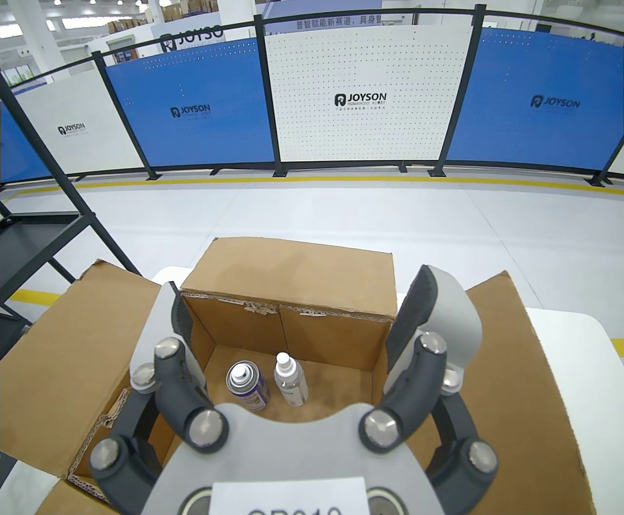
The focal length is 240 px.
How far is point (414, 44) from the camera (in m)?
1.533
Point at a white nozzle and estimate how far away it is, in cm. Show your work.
Pixel: (282, 360)
Edge pixels: (285, 352), (285, 376)
Size in the image = 376 - 352 = 24 px
Physical size ~ 2.9 cm
Depth = focal length * physical size / size in the image = 240 * 2.9 / 24 = 29.0 cm
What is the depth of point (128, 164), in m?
2.499
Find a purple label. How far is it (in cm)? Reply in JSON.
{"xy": [255, 398], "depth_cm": 32.1}
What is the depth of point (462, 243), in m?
1.448
